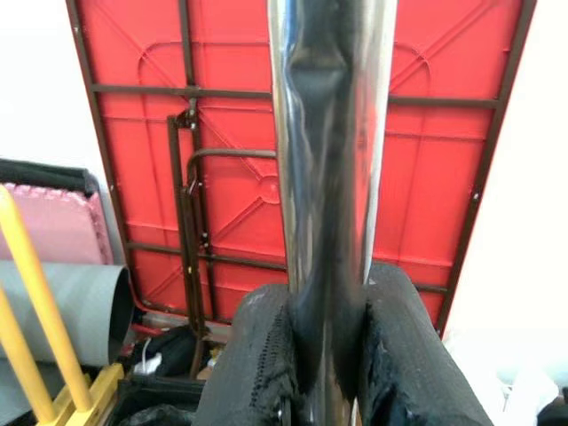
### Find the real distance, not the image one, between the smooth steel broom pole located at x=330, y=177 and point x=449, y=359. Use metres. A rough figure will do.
Best guess: 0.04 metres.

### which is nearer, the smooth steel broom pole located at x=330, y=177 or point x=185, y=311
The smooth steel broom pole located at x=330, y=177 is closer.

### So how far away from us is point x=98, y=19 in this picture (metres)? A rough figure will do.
0.76 metres, roughly.

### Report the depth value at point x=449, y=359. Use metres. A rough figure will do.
About 0.07 metres from the camera.

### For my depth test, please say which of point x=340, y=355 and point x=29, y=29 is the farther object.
Point x=29, y=29, by depth.

